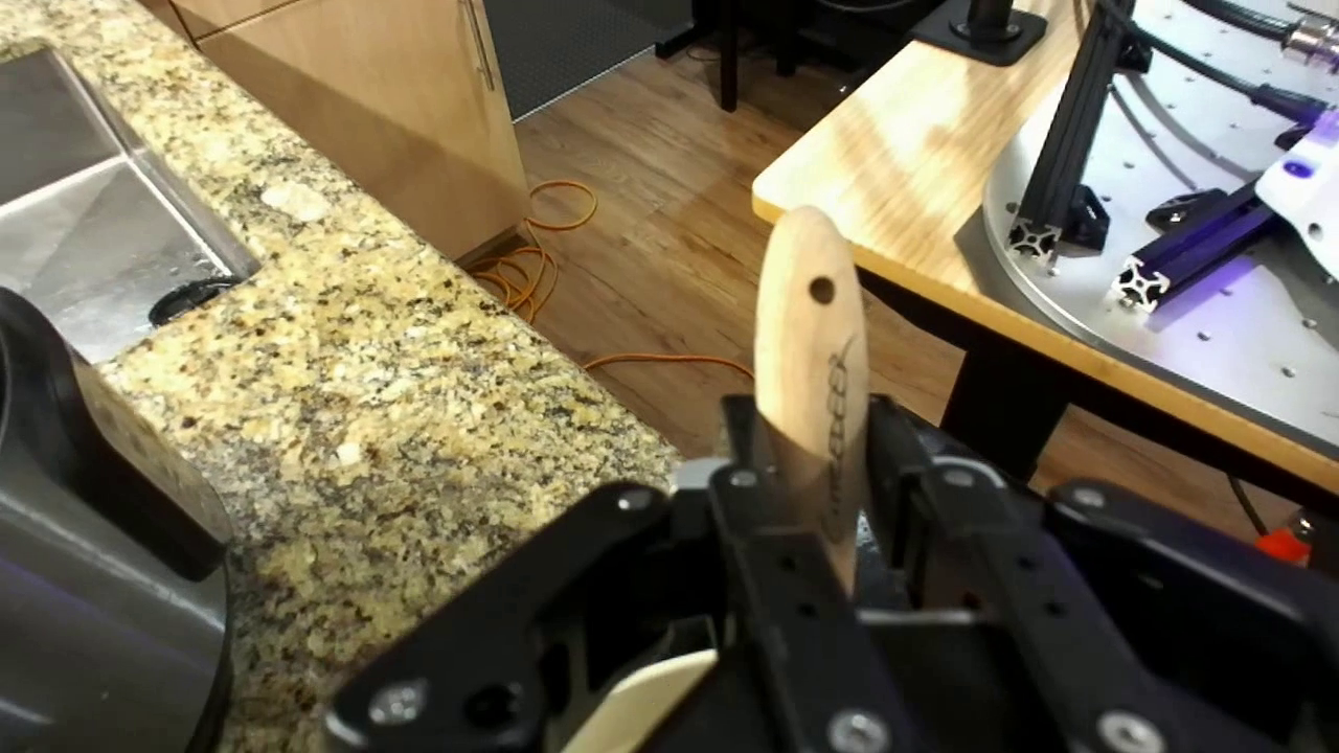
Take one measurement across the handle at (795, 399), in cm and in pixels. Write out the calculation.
Real span: about 2.2 cm
Opposite edges: (757, 400), (867, 399)
Apparent span = sqrt((867 - 757)^2 + (400 - 399)^2) = 110 px
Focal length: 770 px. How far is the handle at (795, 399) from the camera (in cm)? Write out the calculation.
Distance = focal length * real span / apparent span = 770 * 2.2 / 110 = 15.4 cm
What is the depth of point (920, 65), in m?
0.587
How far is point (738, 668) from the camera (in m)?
0.088
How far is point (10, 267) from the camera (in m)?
0.792
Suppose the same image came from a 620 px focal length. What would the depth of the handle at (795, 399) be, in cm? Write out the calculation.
Distance = focal length * real span / apparent span = 620 * 2.2 / 110 = 12.4 cm
